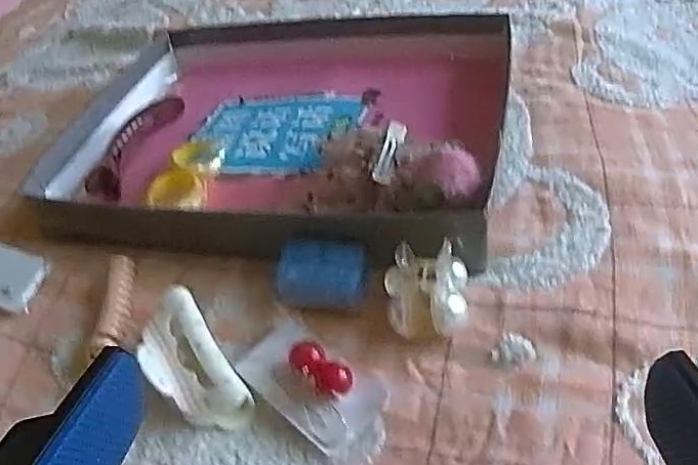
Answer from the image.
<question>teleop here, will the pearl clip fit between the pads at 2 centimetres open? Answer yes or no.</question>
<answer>no</answer>
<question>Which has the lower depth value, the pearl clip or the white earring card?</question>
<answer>the pearl clip</answer>
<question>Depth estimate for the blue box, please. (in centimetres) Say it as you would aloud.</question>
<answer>thirty centimetres</answer>
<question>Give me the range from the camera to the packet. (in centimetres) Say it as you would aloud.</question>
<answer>twenty-seven centimetres</answer>
